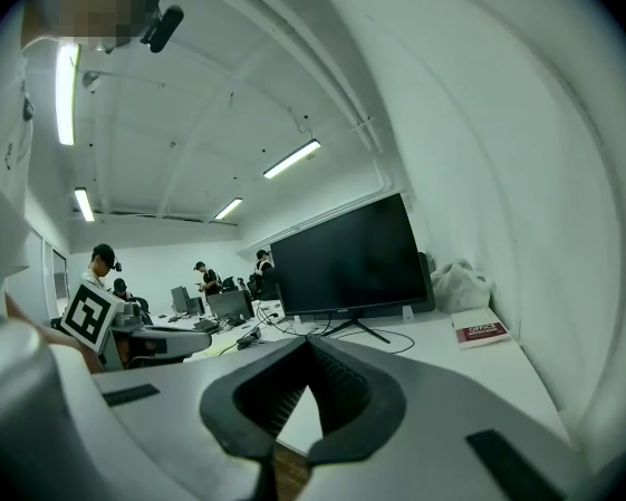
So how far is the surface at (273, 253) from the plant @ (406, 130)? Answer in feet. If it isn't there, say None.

None

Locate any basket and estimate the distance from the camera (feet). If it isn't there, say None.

None

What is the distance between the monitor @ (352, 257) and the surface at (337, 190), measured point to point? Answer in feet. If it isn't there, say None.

Approximately 9.8 feet.

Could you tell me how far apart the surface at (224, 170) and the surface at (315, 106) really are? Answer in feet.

Roughly 6.8 feet in a straight line.

